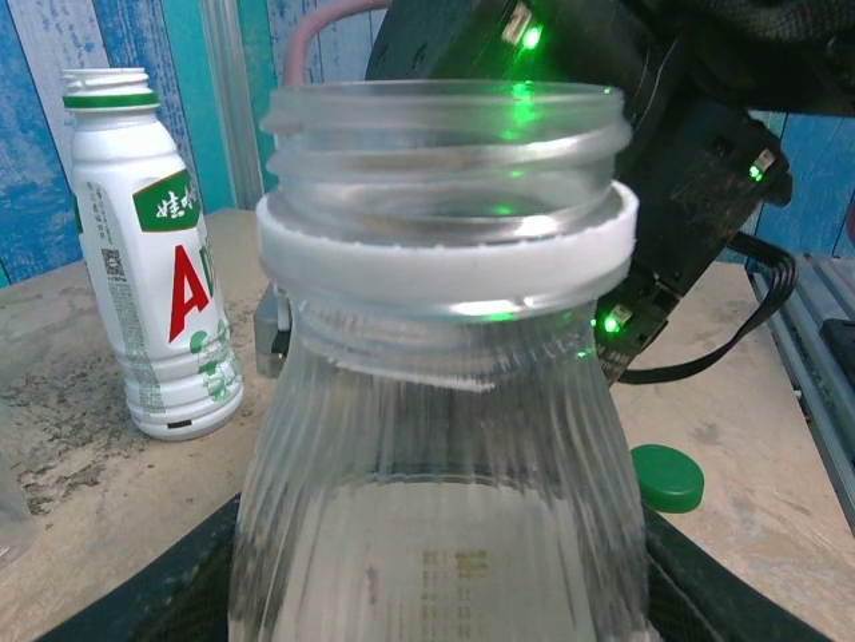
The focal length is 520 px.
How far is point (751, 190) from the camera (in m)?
0.15
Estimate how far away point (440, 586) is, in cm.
6.1
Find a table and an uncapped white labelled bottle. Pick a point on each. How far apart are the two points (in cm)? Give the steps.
Table: pixel (742, 462), depth ≈ 28.9 cm
Uncapped white labelled bottle: pixel (154, 281), depth ≈ 26.4 cm
Gap in the image plane ≈ 33.0 cm
Depth gap = 28.9 − 26.4 = 2.5 cm
Total distance = √(gap in the image plane² + depth gap²) = √(33.0² + 2.5²) = 33.1 cm
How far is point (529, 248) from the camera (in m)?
0.06
